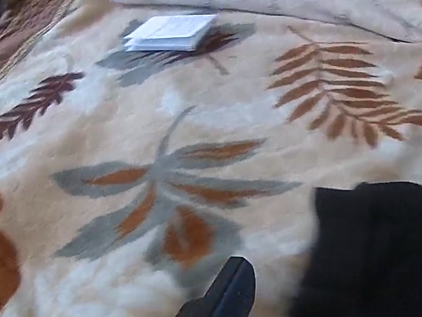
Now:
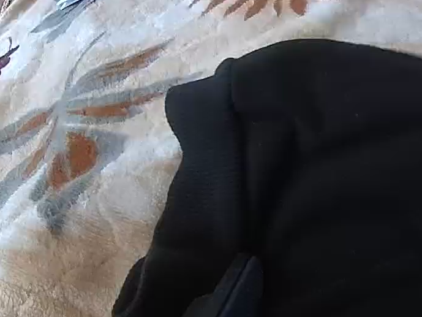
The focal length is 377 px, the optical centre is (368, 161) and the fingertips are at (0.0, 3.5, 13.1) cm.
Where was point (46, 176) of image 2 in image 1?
[160, 243]
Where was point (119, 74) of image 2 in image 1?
[218, 160]
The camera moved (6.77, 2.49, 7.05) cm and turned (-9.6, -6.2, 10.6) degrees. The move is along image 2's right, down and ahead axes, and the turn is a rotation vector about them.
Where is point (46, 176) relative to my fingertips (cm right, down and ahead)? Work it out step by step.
In image 1: (160, 243)
Lens distortion: too large to triangulate
Estimated depth: about 13.3 cm
Right of the camera: about -15.6 cm
Down from the camera: about 0.7 cm
From the fingertips = (right, down, depth) - fingertips = (-15.6, 0.7, 13.3) - (0.0, 3.5, 13.1) = (-15.6, -2.8, 0.2) cm
Between the fingers? no
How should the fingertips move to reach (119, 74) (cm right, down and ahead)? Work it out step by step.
In image 1: (218, 160)
Lens distortion: too large to triangulate
Estimated depth: about 18.1 cm
Right of the camera: about -14.5 cm
Down from the camera: about -5.0 cm
From the fingertips = (right, down, depth) - fingertips = (-14.5, -5.0, 18.1) - (0.0, 3.5, 13.1) = (-14.5, -8.5, 5.0) cm
Between the fingers? no
